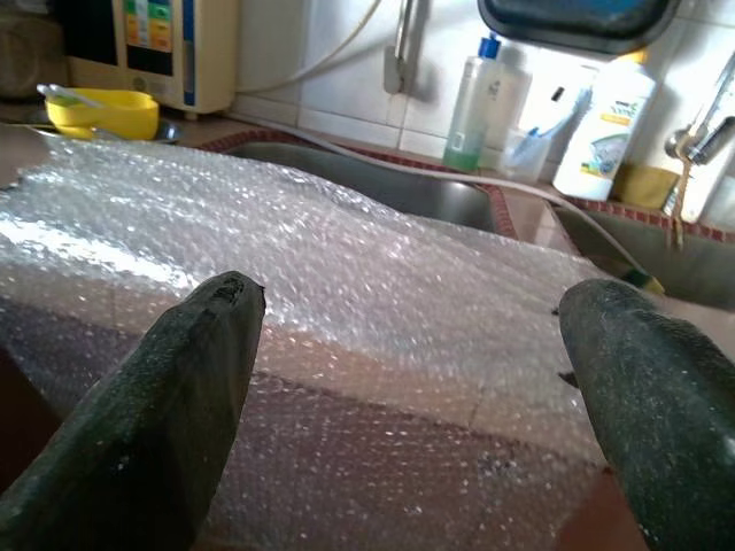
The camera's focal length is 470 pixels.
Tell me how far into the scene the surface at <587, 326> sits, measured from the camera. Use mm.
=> 91 mm
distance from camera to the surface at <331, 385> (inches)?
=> 13 in
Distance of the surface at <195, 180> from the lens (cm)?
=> 41 cm
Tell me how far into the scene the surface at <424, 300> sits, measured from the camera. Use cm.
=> 32 cm
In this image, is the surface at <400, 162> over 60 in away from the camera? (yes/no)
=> no
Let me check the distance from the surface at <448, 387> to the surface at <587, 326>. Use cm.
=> 22 cm
